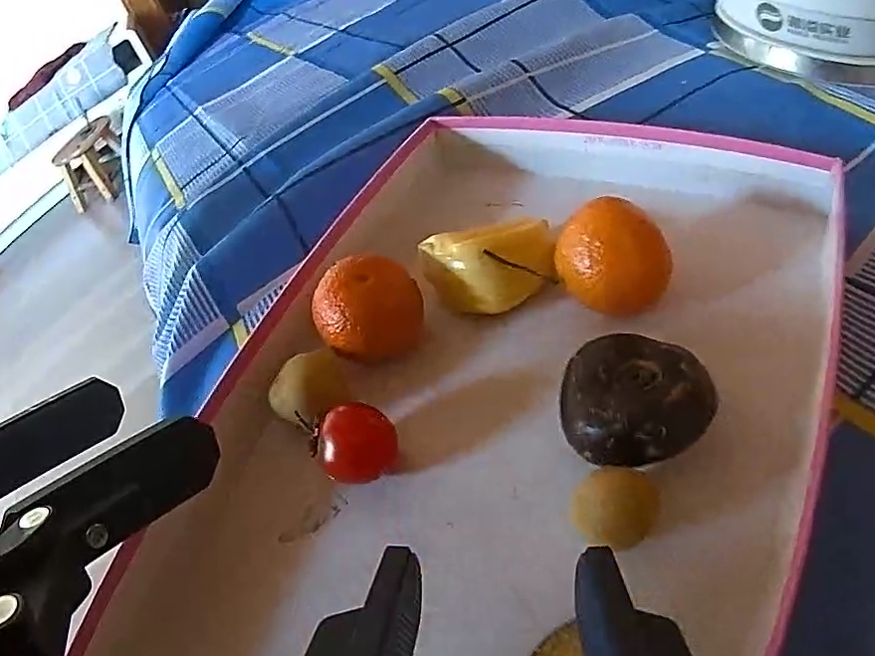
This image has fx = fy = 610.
- Counting pixel columns from the left edge, does the dark fruit at <639, 399> sit in a lower-numbered column than the cut yellow-faced fruit at <485, 269>?
Options: yes | no
- no
- Starting at the dark fruit at <639, 399> in the picture, which horizontal direction leads away from the cut yellow-faced fruit at <485, 269>, left or right?
Options: right | left
- right
- Sorting the dark fruit at <639, 399> and the cut yellow-faced fruit at <485, 269> by pixel row counted from the top, smallest first, which ends up first in the list: the dark fruit at <639, 399> or the cut yellow-faced fruit at <485, 269>?
Options: the dark fruit | the cut yellow-faced fruit
- the cut yellow-faced fruit
